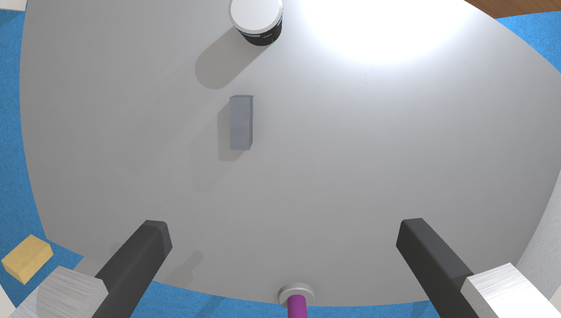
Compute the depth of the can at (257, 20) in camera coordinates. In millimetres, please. 258 mm
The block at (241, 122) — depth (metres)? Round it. 0.37 m
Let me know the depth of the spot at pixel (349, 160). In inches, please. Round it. 17 in
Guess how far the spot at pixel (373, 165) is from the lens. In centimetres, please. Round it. 45 cm
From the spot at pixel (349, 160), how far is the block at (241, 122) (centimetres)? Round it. 21 cm
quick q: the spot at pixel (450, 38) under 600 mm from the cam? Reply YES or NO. YES
